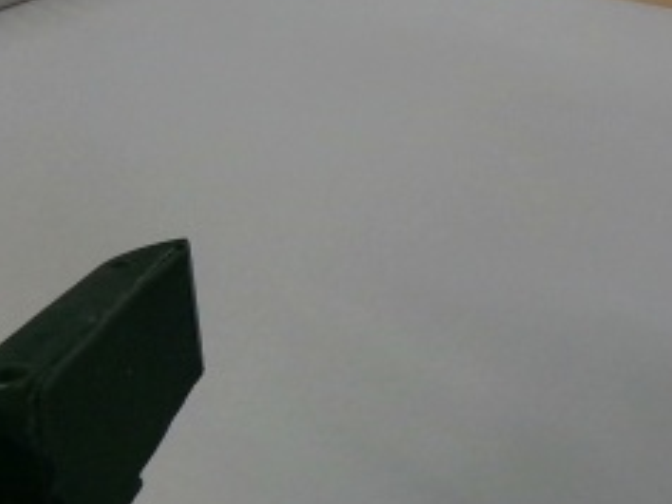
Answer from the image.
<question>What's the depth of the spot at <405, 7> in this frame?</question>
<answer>38.3 centimeters</answer>
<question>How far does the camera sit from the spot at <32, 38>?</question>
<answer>38.6 centimeters</answer>
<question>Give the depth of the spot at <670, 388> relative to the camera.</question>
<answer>16.4 centimeters</answer>
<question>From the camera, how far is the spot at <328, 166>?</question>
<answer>26.0 centimeters</answer>
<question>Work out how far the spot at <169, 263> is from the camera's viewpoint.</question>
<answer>8.8 centimeters</answer>
